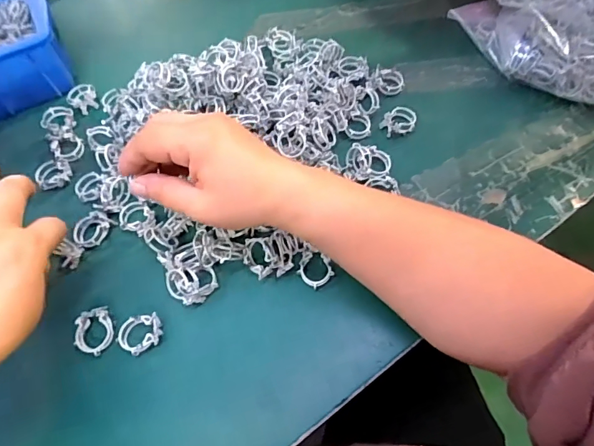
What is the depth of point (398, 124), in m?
0.402
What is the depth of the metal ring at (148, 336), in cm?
31.7
